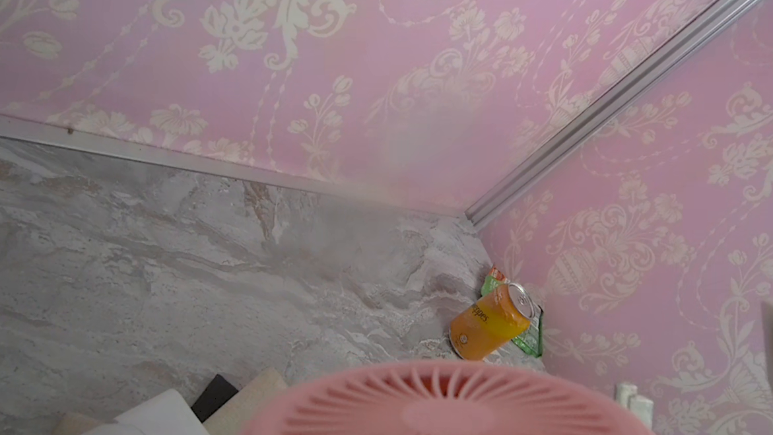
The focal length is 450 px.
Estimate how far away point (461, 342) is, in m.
0.610
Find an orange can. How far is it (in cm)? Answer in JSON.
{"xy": [492, 321], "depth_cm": 58.2}
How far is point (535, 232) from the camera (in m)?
0.892
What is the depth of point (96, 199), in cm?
37.9
